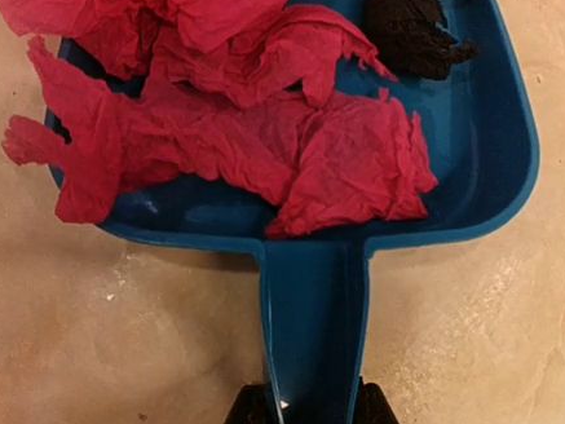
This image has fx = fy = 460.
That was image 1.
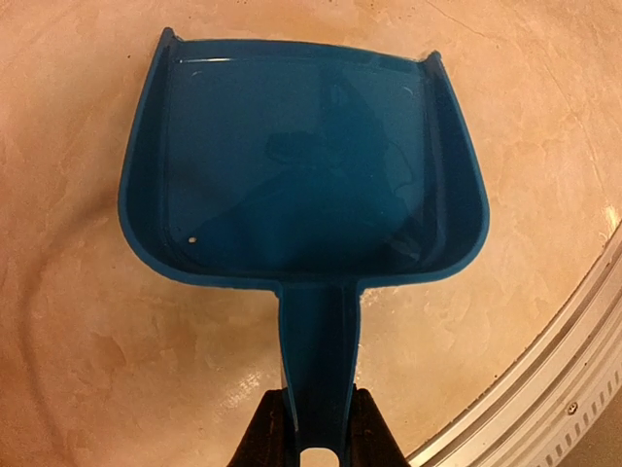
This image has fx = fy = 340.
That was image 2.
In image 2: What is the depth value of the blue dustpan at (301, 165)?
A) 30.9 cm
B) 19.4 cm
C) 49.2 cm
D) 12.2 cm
D) 12.2 cm
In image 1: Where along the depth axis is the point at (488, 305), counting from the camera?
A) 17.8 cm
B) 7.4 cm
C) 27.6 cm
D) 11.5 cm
D) 11.5 cm
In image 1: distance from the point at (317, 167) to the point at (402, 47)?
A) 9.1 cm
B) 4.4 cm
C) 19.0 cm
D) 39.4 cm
B) 4.4 cm
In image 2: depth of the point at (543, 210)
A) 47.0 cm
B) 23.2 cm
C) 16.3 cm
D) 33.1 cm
C) 16.3 cm
